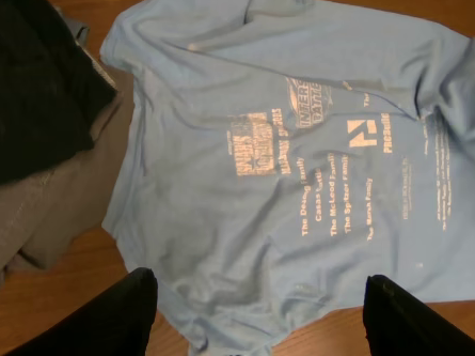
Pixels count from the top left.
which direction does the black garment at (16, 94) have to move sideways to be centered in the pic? Right.
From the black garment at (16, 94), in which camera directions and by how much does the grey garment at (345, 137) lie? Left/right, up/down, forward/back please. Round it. Right 30 centimetres, down 2 centimetres, forward 20 centimetres.
